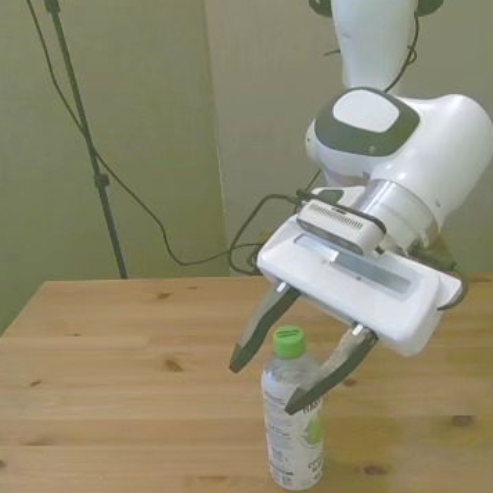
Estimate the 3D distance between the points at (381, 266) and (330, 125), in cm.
15.9
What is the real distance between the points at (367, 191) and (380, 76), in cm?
25.5
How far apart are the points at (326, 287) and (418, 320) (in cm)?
9.6
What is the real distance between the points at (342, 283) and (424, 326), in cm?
8.6
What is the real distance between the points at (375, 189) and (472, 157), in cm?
9.9
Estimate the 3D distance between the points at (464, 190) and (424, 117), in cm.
8.3
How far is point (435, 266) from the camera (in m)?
0.486
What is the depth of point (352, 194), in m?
0.523
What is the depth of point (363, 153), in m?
0.527
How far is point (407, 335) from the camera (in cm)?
44.9
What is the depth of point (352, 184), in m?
0.579
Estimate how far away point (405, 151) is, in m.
0.518
